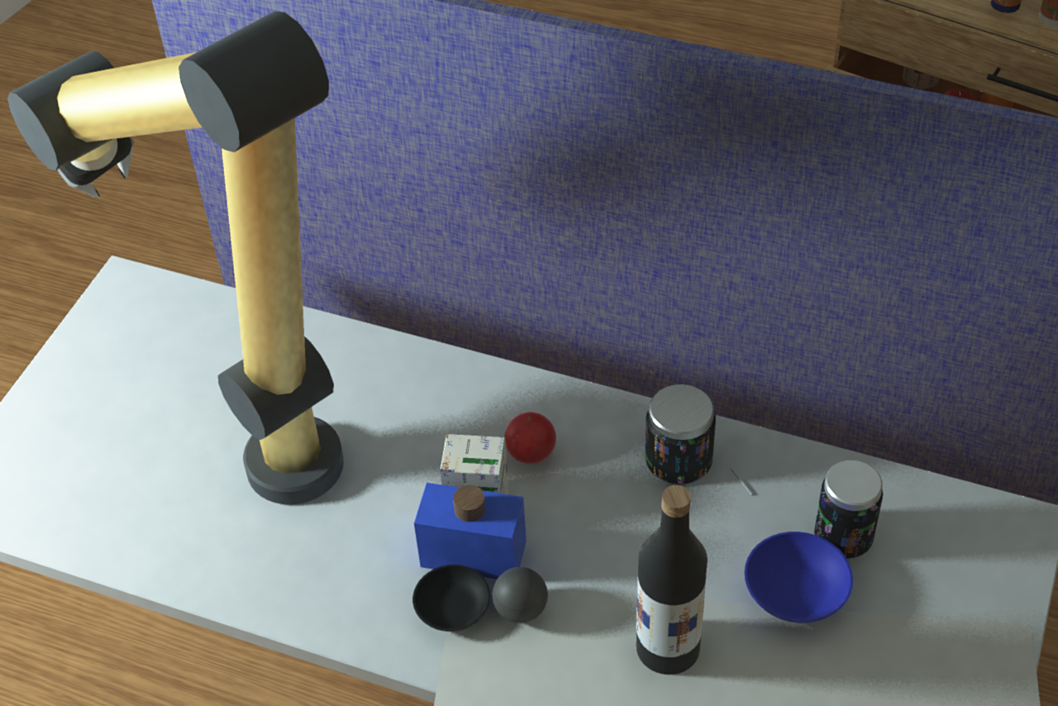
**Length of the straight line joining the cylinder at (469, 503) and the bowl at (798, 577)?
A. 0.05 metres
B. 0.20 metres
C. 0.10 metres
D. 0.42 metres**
D.

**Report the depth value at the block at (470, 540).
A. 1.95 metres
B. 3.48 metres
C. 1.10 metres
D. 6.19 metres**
A.

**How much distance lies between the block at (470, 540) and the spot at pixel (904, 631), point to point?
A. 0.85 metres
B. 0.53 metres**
B.

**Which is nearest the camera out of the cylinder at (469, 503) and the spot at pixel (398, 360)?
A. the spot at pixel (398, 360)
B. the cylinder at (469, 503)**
B.

